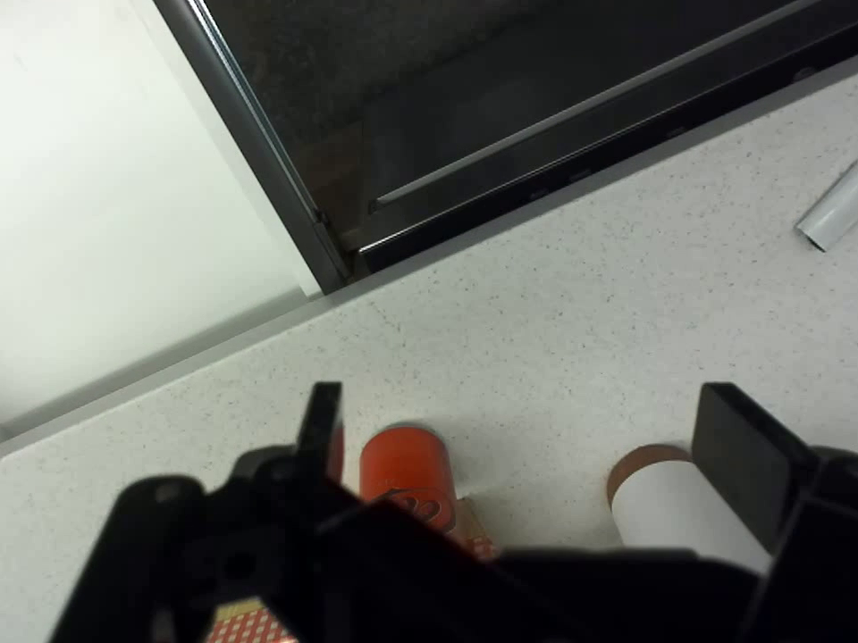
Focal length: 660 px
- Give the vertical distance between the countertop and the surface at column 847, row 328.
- 0.000 meters.
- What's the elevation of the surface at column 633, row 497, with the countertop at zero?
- 0.039 meters.
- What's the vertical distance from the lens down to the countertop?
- 0.395 meters.
